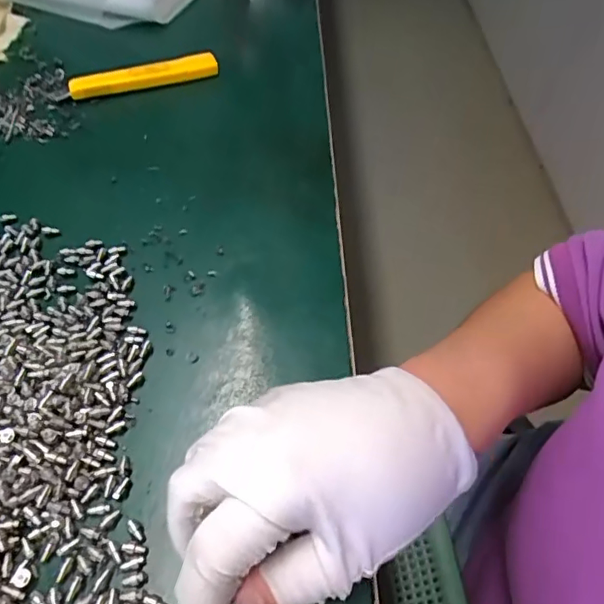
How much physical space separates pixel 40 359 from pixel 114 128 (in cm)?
19.9

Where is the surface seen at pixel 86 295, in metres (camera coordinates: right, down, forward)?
(-0.123, -0.004, 0.303)

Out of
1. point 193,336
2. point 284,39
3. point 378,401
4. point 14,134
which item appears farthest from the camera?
point 284,39

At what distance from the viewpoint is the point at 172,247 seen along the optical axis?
12.89 inches

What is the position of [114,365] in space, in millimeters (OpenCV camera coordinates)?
(-97, 33, 276)

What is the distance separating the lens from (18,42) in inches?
18.22

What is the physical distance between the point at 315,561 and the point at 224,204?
230mm

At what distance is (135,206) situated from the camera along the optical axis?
34.8 centimetres

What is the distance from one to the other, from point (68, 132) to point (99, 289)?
0.159 metres

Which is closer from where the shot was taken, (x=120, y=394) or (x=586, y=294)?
(x=120, y=394)

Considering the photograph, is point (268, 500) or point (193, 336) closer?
point (268, 500)

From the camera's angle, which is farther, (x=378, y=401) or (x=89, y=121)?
(x=89, y=121)

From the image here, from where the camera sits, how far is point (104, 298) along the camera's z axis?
0.301 metres

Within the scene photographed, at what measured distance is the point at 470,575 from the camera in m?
0.363

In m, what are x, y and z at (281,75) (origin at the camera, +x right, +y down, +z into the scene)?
(-0.018, -0.196, 0.460)

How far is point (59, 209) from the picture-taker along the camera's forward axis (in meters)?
0.341

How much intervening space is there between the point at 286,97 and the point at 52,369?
0.913 feet

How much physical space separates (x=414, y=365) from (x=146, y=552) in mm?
143

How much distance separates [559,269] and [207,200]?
22.9 centimetres

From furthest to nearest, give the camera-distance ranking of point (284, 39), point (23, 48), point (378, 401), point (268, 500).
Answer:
point (284, 39), point (23, 48), point (378, 401), point (268, 500)

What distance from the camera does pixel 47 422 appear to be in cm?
25.2

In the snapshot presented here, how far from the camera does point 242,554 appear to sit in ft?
0.601

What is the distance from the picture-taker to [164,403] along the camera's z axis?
270 mm
